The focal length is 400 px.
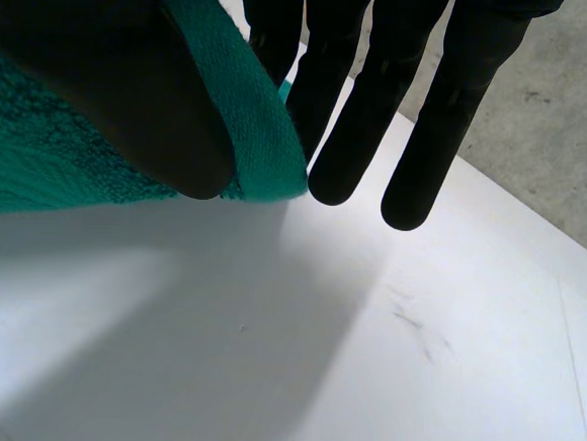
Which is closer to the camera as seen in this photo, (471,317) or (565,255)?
(471,317)

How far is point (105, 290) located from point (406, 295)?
0.157 meters

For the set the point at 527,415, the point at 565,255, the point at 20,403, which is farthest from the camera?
the point at 565,255

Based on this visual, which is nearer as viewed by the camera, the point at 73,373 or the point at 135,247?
the point at 73,373

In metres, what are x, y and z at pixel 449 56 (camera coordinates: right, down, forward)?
(0.044, -0.046, 0.111)

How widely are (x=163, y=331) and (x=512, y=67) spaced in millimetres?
503

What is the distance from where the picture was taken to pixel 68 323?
131 millimetres

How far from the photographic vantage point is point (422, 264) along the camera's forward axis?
0.259 m

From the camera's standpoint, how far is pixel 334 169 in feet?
0.426

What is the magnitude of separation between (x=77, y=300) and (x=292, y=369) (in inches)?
3.35

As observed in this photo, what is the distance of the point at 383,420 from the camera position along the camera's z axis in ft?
0.539

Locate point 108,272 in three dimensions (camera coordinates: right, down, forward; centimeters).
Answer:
(-7.0, 2.0, 14.9)

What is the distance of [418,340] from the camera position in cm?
20.7

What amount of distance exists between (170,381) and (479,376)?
160mm

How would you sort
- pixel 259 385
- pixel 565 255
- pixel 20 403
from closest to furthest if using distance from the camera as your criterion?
1. pixel 20 403
2. pixel 259 385
3. pixel 565 255

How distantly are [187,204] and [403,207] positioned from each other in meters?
0.109

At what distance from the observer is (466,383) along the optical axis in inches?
7.94

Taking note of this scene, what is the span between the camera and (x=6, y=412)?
10.9 cm

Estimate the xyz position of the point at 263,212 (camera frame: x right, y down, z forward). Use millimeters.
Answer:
(-16, -4, 216)

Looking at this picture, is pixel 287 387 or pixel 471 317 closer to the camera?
pixel 287 387

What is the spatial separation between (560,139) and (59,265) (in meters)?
0.533

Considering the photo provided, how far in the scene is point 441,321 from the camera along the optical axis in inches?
8.89

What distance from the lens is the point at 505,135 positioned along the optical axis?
50.1 cm
